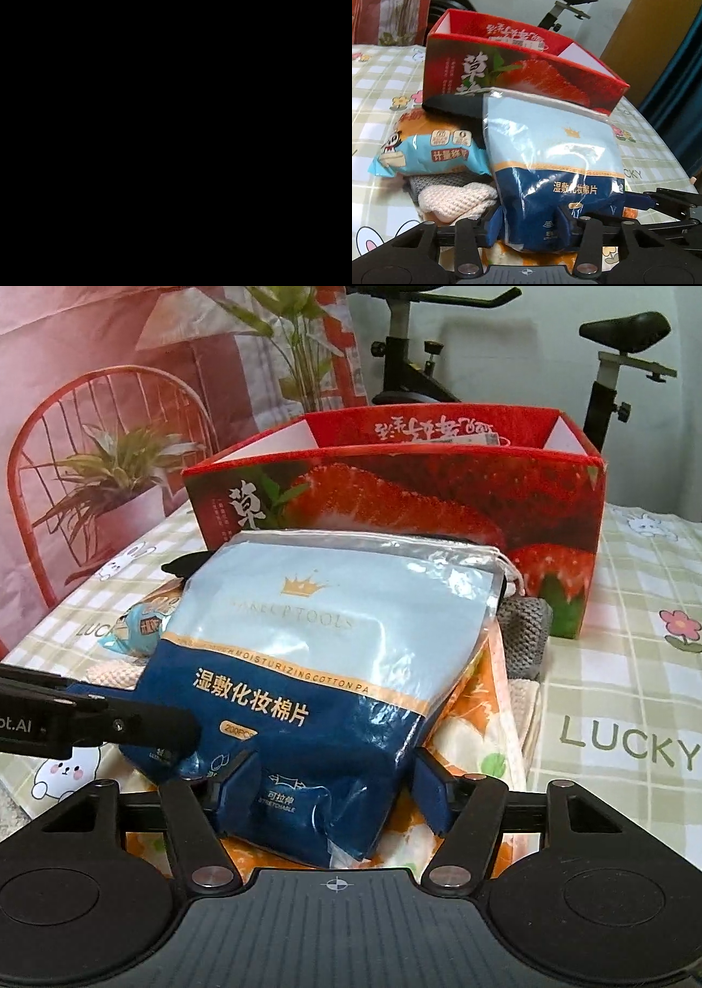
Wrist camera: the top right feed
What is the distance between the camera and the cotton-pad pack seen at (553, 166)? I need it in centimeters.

Maybe 17.2 centimeters.

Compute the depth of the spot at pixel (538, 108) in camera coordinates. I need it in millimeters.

I'd say 210 millimeters.

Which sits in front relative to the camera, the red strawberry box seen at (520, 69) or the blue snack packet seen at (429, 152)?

Pretty sure it's the blue snack packet.

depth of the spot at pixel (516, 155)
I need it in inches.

The depth is 6.5 inches.

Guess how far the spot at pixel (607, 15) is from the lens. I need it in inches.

Roughly 35.6 inches.

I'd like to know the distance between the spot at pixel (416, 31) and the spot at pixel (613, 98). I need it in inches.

Estimated: 37.1 inches.

